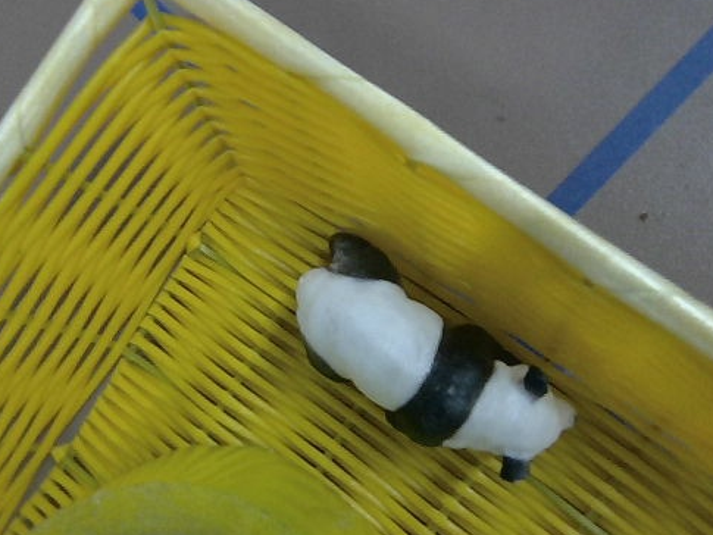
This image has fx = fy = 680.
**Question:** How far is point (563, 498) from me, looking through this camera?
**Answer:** 20.6 centimeters.

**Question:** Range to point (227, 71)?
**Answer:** 18.7 centimeters.

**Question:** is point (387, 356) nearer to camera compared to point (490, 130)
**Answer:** Yes.

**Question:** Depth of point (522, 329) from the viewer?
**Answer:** 19.7 centimeters.

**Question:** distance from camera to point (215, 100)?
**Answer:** 19.8 centimeters.

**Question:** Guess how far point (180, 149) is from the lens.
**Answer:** 20.5 centimeters.

